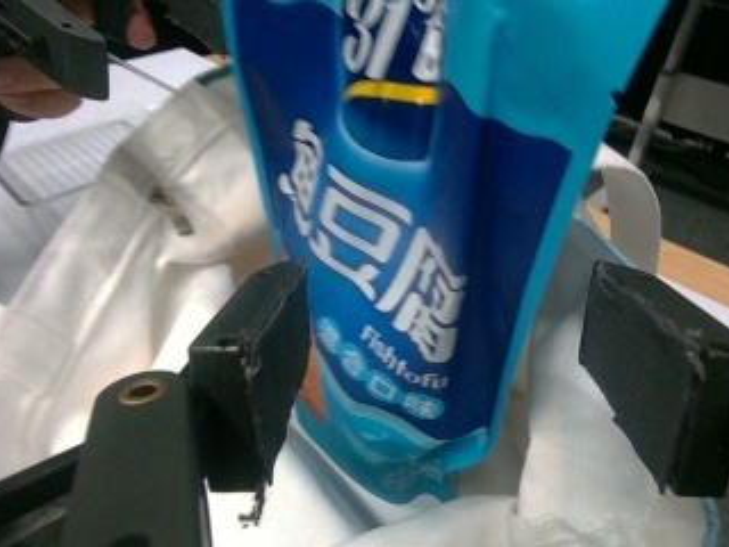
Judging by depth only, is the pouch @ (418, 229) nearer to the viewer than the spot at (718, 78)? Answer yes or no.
Yes

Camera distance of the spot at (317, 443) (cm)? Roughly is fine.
25 centimeters

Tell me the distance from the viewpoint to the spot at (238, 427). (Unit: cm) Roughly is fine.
7 centimeters

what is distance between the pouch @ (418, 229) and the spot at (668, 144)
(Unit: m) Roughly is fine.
1.89 meters

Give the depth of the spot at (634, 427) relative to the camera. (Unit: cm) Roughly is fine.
8 centimeters

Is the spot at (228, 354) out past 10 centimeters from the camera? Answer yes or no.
No

